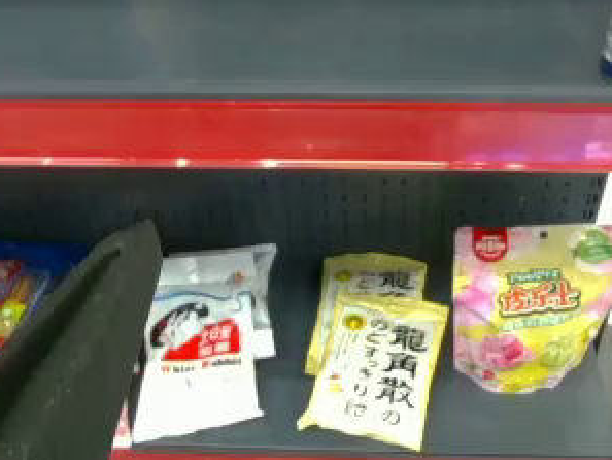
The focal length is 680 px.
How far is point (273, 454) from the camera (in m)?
0.710
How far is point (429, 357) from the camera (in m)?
0.764
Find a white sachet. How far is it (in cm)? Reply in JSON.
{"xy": [202, 341], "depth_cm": 75.2}
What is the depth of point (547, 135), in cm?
41.3
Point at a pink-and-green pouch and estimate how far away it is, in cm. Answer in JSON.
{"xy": [538, 306], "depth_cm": 68.9}
